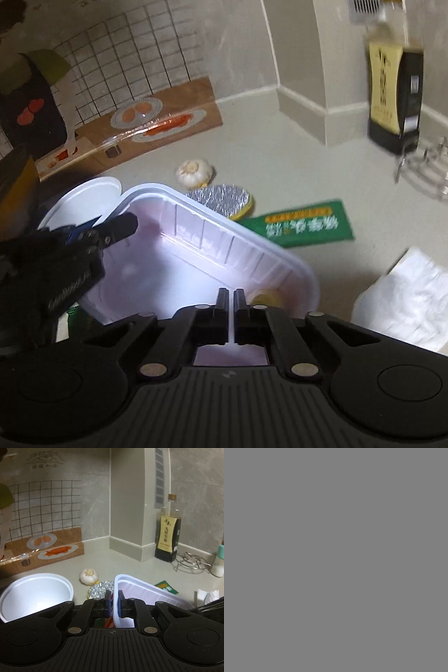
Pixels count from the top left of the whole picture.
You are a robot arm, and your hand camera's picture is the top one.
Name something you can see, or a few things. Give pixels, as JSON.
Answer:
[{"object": "brownish food scrap", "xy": [266, 295]}]

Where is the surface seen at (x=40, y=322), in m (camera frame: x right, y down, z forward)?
(-0.085, 0.044, 0.089)

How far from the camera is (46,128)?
44.8 cm

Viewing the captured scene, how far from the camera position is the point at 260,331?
3.42 inches

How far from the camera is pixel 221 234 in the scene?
178mm

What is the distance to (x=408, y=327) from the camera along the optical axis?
0.509 ft

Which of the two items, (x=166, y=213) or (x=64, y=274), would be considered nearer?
(x=64, y=274)

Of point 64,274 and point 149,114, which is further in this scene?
point 149,114

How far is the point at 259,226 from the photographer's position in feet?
0.881

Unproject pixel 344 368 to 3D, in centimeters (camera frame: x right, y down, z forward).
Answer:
(3.0, 3.6, 5.1)

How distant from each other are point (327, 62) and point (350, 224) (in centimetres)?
25.4

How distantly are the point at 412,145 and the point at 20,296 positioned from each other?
48.9 centimetres

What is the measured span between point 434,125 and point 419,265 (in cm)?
30.1

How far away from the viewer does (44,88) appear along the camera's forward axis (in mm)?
389

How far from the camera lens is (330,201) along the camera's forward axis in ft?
0.917

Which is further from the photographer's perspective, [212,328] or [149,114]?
[149,114]

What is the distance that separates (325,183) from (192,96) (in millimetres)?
341

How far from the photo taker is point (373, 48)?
0.865 feet
